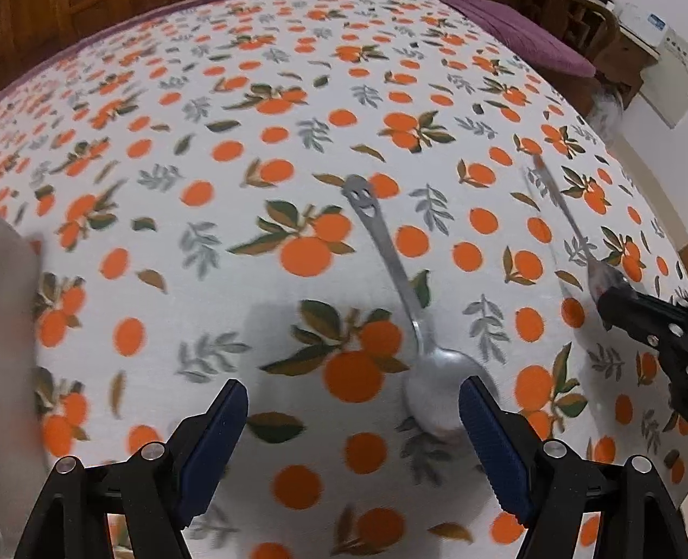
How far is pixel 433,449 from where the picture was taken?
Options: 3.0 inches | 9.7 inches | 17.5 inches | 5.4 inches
5.4 inches
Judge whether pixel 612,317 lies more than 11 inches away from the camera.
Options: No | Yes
No
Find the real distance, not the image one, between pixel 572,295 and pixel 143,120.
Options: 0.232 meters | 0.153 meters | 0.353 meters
0.353 meters
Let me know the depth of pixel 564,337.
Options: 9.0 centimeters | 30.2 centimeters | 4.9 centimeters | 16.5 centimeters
16.5 centimeters
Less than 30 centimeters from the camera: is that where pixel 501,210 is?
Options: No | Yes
Yes
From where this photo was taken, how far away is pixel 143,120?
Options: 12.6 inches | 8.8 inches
8.8 inches
